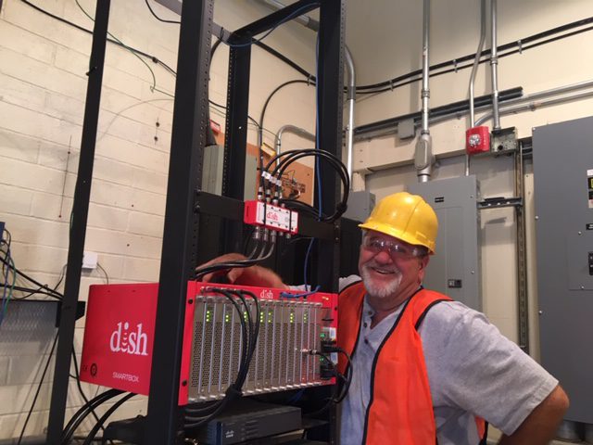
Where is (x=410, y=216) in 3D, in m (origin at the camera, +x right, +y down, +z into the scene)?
(0.41, -0.02, 1.68)

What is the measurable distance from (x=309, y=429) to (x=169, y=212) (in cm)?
79

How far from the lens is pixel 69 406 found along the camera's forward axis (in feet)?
6.91

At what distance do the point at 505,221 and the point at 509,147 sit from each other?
0.47 meters

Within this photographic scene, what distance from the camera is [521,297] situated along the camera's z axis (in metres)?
2.84

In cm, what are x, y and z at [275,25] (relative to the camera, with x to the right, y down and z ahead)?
(-8, -74, 176)

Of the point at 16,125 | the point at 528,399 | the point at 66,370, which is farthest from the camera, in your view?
the point at 16,125

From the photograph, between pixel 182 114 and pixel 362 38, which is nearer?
pixel 182 114

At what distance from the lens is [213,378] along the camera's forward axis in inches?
39.7

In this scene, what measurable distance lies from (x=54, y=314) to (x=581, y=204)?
2.66 meters

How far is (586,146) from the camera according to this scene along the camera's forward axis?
2.46 m

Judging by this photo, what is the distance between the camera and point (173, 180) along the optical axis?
1.03 metres

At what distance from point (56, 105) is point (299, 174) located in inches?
67.1

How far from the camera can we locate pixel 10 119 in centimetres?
202

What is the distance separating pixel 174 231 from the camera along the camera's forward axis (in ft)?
3.30

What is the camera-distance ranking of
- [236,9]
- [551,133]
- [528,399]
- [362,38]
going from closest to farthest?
[528,399]
[551,133]
[236,9]
[362,38]

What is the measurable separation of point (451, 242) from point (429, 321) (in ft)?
5.10

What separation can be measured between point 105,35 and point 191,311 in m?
1.32

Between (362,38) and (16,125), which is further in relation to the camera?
(362,38)

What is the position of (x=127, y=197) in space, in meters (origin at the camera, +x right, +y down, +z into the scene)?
(-0.87, -0.13, 2.41)

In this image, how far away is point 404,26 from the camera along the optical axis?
3736 millimetres

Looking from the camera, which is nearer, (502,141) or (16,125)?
(16,125)

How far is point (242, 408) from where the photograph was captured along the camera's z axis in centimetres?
115
